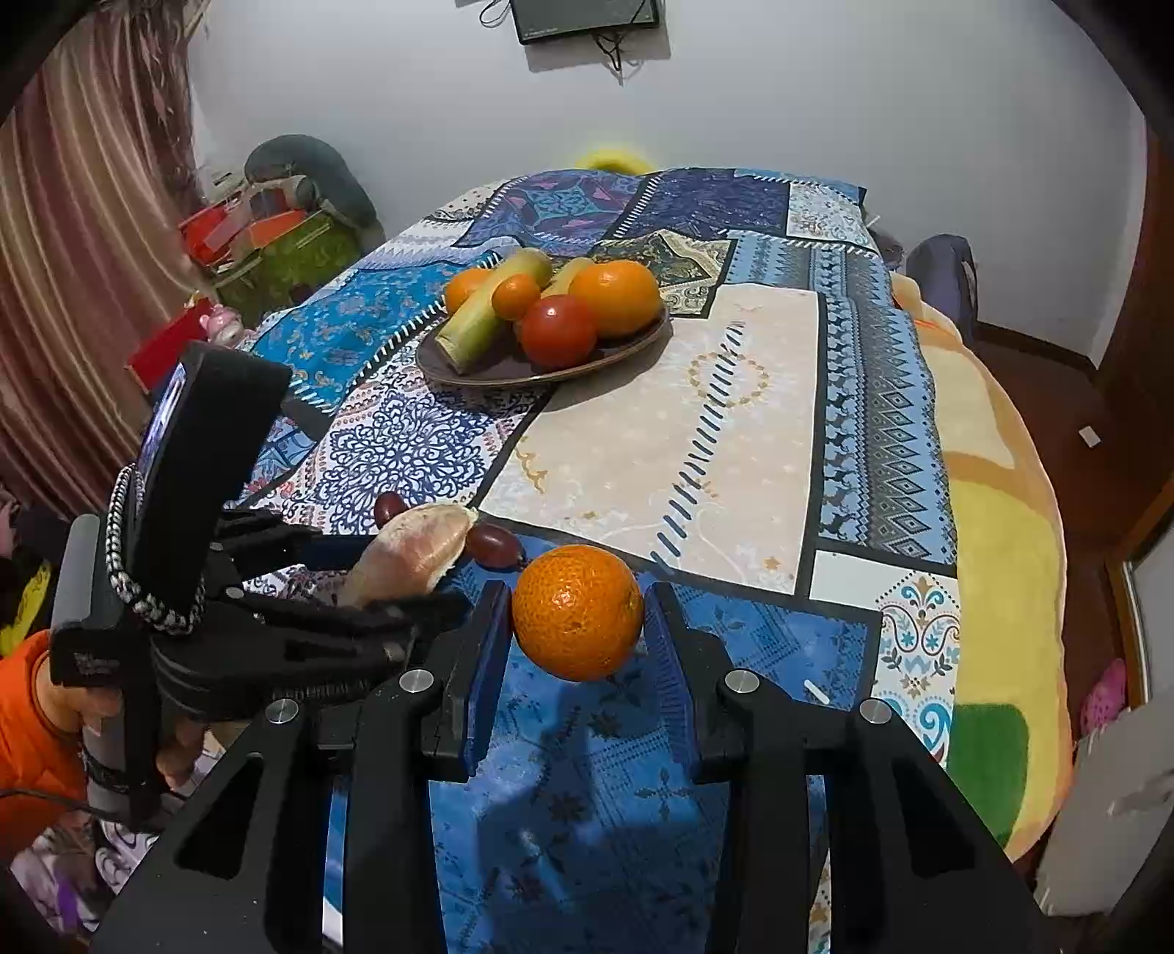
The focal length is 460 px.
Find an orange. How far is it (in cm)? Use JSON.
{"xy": [577, 601], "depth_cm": 10.9}
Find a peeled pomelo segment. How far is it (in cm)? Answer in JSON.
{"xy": [417, 544], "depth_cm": 20.7}
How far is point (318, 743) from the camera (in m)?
0.058
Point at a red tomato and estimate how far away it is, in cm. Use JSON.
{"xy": [556, 332], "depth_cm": 26.8}
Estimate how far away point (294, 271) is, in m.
1.198
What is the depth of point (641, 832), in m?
0.128
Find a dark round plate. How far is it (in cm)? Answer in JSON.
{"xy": [503, 365], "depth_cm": 31.5}
